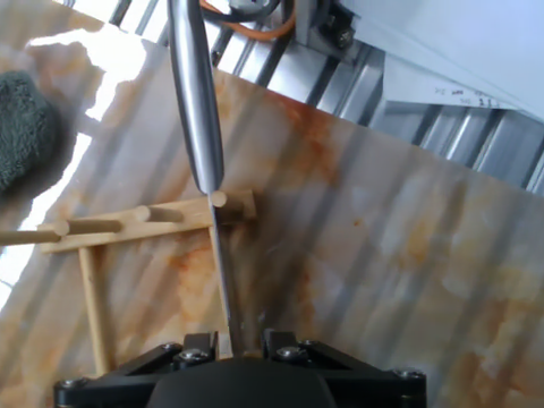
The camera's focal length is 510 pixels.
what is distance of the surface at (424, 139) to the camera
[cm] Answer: 37
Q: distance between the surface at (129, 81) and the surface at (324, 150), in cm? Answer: 15
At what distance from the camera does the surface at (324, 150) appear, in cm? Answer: 37
